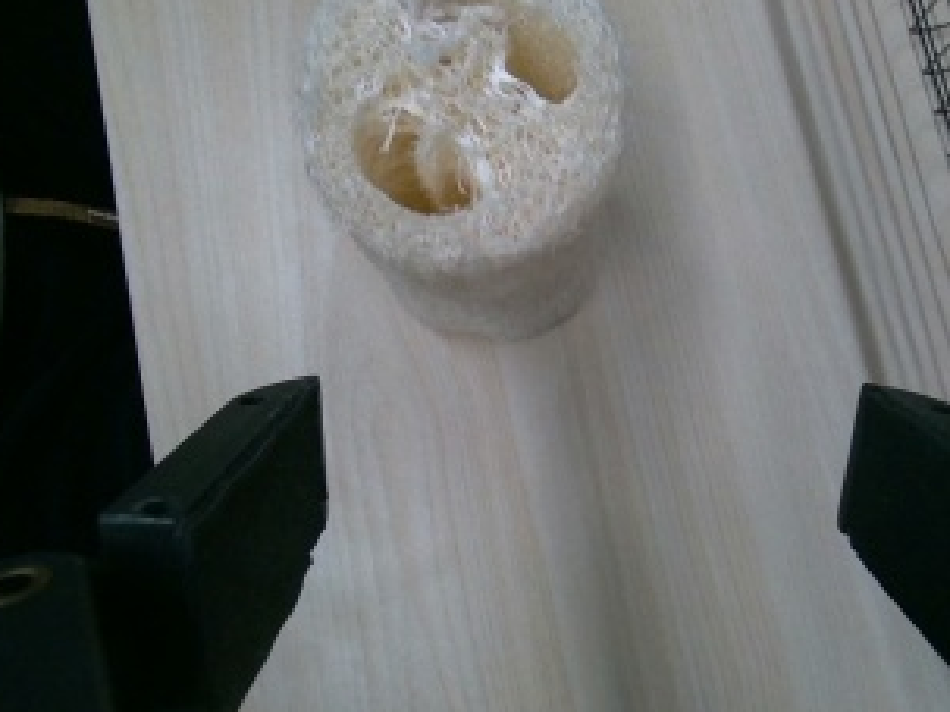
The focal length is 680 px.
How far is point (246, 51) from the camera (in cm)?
21.2
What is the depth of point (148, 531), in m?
0.062
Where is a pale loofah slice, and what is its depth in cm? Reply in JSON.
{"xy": [465, 89], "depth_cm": 12.3}
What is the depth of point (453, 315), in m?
0.168
